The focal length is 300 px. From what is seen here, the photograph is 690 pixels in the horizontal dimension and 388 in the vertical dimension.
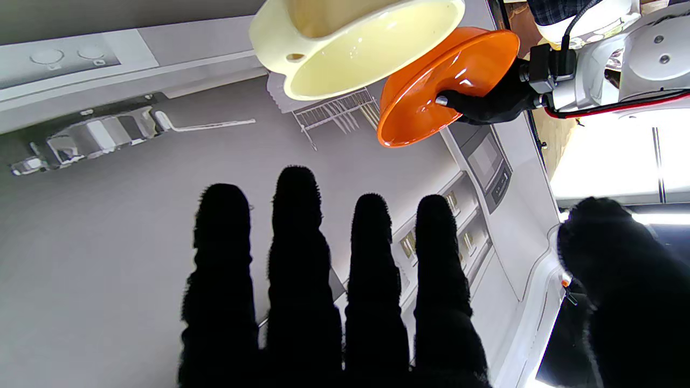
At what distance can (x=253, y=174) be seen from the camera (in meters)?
0.452

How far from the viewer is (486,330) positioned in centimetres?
77.0

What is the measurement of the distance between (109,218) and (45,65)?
198 mm

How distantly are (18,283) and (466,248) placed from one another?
0.812m

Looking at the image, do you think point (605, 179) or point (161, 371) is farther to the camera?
point (605, 179)

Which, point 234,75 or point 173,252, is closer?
point 173,252

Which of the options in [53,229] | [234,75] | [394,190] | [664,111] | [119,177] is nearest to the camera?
[664,111]

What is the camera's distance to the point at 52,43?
0.350 m

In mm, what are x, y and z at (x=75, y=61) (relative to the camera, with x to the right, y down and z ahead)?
(-347, -163, 362)

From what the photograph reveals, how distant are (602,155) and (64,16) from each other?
375.9 centimetres

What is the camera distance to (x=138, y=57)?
0.402 metres

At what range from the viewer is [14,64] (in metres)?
0.328

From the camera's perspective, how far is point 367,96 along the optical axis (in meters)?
0.638

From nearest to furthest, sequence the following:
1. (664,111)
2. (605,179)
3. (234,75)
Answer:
1. (664,111)
2. (234,75)
3. (605,179)

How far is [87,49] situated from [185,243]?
278 millimetres

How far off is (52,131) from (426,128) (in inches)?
17.94

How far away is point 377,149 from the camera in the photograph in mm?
621

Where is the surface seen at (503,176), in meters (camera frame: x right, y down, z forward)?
(0.517, -0.051, 1.003)

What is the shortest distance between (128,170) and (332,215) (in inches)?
11.74

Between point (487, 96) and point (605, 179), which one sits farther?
point (605, 179)

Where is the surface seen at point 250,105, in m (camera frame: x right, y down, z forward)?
(-0.163, -0.137, 0.472)

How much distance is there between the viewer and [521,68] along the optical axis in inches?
12.80

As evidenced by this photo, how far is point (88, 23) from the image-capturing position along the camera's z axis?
35.1cm
